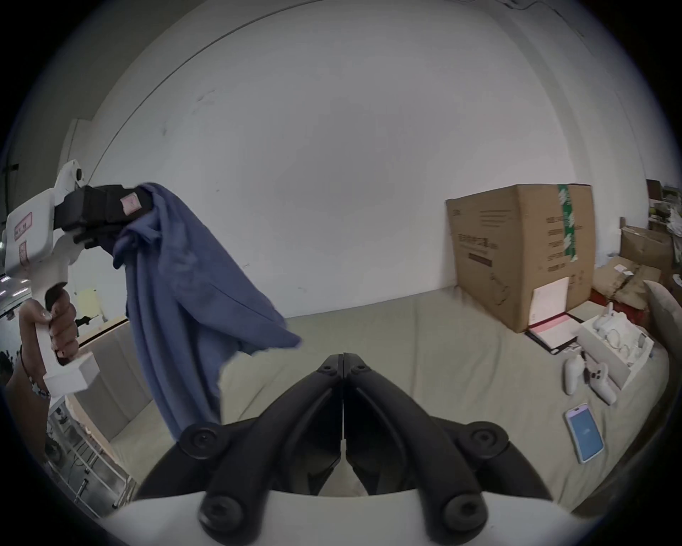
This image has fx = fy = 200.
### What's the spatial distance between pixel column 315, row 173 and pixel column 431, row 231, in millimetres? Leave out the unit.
729

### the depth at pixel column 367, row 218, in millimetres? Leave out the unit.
1072

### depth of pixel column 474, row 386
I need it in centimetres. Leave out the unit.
39.6

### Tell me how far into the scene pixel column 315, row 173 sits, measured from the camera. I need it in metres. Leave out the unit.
1.042

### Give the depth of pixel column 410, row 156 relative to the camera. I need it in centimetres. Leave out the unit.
96.3

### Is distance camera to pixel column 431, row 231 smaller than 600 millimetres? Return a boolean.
false

